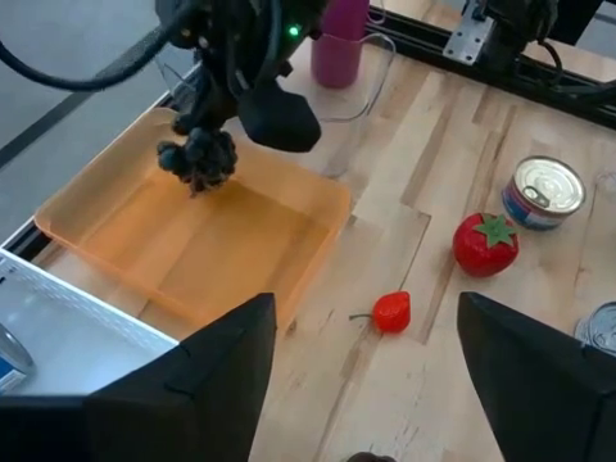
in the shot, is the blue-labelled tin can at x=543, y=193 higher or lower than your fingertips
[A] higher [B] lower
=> [A]
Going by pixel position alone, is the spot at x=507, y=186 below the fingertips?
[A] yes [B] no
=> [B]
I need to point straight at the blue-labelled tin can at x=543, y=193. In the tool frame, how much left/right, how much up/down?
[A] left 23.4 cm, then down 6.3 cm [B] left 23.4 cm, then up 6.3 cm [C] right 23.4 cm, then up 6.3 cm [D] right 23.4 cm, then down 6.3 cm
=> [D]
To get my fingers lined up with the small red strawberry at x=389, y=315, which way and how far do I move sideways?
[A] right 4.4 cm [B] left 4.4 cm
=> [A]
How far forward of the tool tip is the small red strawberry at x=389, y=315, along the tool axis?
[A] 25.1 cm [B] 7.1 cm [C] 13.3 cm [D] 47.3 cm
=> [A]
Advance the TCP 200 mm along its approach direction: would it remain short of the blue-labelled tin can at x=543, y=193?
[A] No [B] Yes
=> [B]
